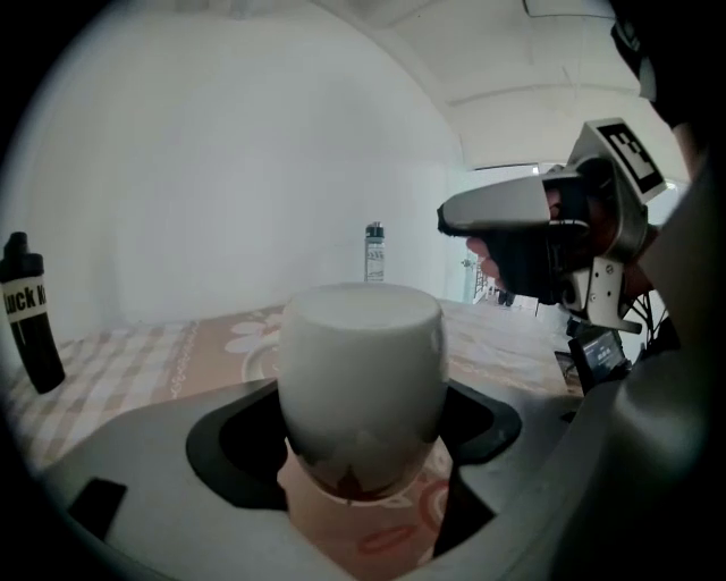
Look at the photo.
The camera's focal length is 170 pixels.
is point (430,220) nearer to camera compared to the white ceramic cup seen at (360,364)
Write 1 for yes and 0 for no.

0

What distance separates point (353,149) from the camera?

56.3 centimetres.

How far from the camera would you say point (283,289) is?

48.1 centimetres.

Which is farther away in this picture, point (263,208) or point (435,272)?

Point (435,272).

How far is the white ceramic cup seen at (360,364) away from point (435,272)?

128.4 centimetres.

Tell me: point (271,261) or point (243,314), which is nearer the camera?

Point (243,314).

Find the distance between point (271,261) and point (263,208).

15.1 centimetres.

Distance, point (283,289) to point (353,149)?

59.6 centimetres.

